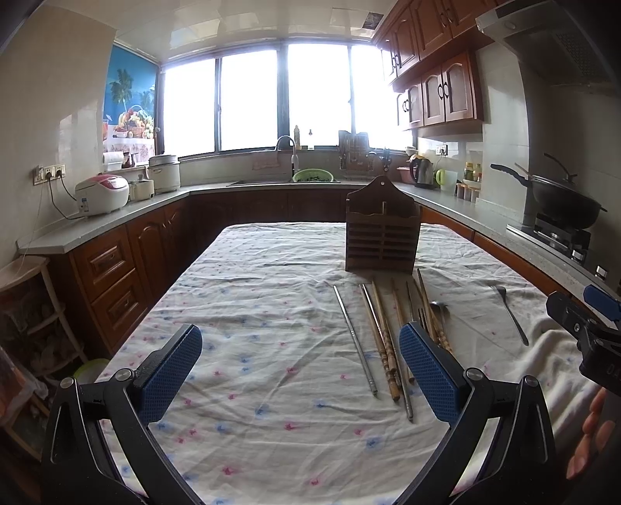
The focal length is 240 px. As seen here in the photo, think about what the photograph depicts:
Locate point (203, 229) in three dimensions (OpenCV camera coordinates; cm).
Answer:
(-70.1, -18.5, 165.7)

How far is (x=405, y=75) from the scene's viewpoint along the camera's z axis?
129.8 centimetres

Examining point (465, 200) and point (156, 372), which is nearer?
point (156, 372)

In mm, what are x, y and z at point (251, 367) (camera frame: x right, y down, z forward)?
(-53, 125, 244)

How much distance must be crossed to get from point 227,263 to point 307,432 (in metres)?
0.399

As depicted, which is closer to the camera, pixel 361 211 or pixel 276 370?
pixel 276 370

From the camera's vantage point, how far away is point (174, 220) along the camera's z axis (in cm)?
138.7

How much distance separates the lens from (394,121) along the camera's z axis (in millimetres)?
1863

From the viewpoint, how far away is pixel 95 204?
90.0 centimetres

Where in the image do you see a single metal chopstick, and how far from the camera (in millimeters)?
(355, 338), 286 millimeters

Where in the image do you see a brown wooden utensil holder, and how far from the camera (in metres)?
(382,233), 0.429 metres

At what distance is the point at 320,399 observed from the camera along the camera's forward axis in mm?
202

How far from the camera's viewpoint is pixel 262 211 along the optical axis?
160.4 cm

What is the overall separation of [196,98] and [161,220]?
5.186 ft

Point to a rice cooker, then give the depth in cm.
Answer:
[101, 194], 89.4 cm

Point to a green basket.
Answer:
[312,176]

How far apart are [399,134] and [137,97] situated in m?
2.578

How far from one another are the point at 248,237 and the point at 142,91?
223.0cm

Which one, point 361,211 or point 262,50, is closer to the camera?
point 361,211

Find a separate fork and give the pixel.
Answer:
(510,314)

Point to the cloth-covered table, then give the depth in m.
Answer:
(252,310), 0.343 m

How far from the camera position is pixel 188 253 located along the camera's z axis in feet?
5.244

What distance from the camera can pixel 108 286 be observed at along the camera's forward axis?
0.789 m
